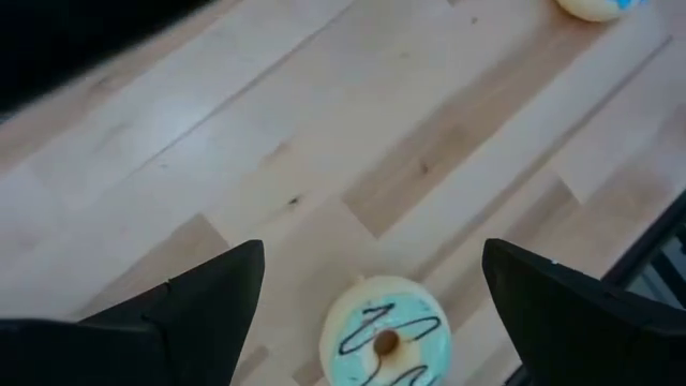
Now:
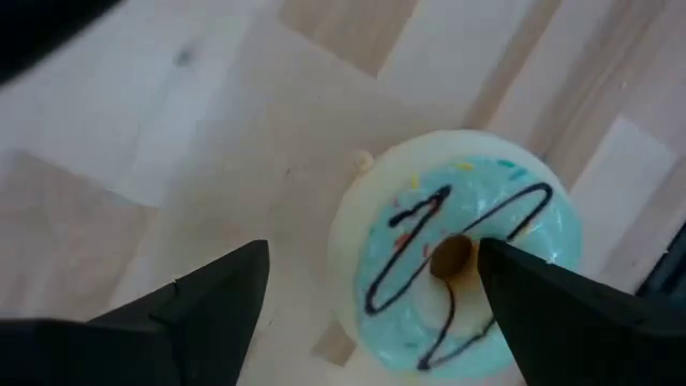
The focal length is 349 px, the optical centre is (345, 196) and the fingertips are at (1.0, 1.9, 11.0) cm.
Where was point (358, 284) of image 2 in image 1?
[339, 336]
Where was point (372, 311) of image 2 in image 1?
[341, 352]
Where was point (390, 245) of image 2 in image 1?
[359, 322]
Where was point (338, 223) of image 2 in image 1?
[336, 302]
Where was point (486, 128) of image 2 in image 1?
[424, 278]
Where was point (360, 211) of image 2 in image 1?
[351, 301]
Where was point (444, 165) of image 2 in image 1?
[394, 293]
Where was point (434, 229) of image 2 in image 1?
[381, 322]
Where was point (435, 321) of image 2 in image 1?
[369, 369]
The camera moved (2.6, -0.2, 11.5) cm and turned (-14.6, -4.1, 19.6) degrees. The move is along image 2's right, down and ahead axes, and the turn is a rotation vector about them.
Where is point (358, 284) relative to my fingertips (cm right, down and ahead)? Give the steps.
In image 1: (339, 336)
Lens distortion: small
Corrected for the turn = (339, 336) rotated by (14.6, 4.1, -19.6) degrees = (393, 233)
Shift in y = 233 − 284 = -51 px
Pixels from centre = 233 − 196 = 37 px
Depth = (focal length × move down − pixels from centre × move ahead) ÷ shift = (349 × (-0.2) − 37 × 11.5) ÷ (-51) = (-69.8 − 425.5) ÷ (-51) = -495.3 ÷ (-51) = 9.7 cm
Right of the camera = (x − centre x) × depth ÷ focal length = (358 − 345) × 9.7 ÷ 349 = 0.4 cm
Down from the camera = (y − centre y) × depth ÷ focal length = (284 − 196) × 9.7 ÷ 349 = 2.4 cm
From the fingertips = (right, down, depth) − fingertips = (0.4, 2.4, 9.7) − (1.0, 1.9, 11.0) = (-0.6, 0.5, -1.3) cm
Would the fingertips close on that exact spot? yes
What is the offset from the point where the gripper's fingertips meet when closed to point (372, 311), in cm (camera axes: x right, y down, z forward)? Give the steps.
In image 1: (341, 352)
Lens distortion: small
Corrected for the turn = (341, 352) rotated by (14.6, 4.1, -19.6) degrees = (400, 245)
Shift in y = 245 − 311 = -66 px
Pixels from centre = 245 − 196 = 49 px
Depth = (focal length × move down − pixels from centre × move ahead) ÷ shift = (349 × (-0.2) − 49 × 11.5) ÷ (-66) = (-69.8 − 563.5) ÷ (-66) = -633.3 ÷ (-66) = 9.6 cm
Right of the camera = (x − centre x) × depth ÷ focal length = (372 − 345) × 9.6 ÷ 349 = 0.7 cm
Down from the camera = (y − centre y) × depth ÷ focal length = (311 − 196) × 9.6 ÷ 349 = 3.2 cm
From the fingertips = (right, down, depth) − fingertips = (0.7, 3.2, 9.6) − (1.0, 1.9, 11.0) = (-0.3, 1.3, -1.4) cm
Would the fingertips close on that exact spot? yes
